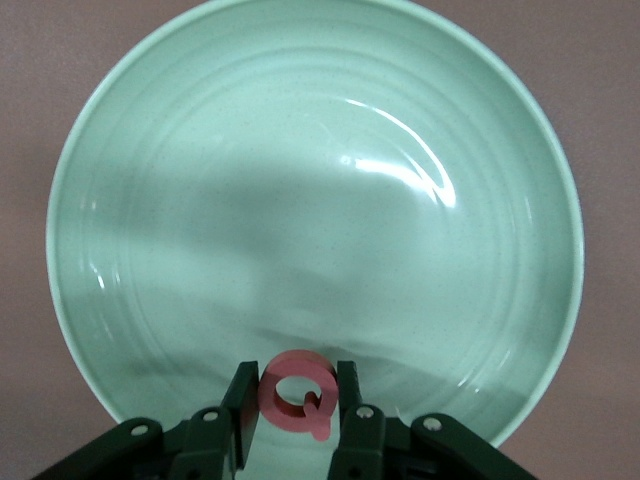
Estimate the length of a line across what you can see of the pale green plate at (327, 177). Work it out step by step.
Physical span ≈ 19.3 cm
Edge pixels: (50, 201), (581, 229)
Apparent span = sqrt((581 - 50)^2 + (229 - 201)^2) = 532 px
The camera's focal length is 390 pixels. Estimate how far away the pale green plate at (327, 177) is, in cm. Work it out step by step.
Distance from the camera = focal length * physical span / apparent span = 390 * 19.3 / 532 = 14.1 cm
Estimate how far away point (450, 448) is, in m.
0.098
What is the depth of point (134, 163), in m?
0.155
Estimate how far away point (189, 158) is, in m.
0.158
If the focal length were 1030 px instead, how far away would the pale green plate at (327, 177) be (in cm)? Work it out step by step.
Distance from the camera = focal length * physical span / apparent span = 1030 * 19.3 / 532 = 37.4 cm
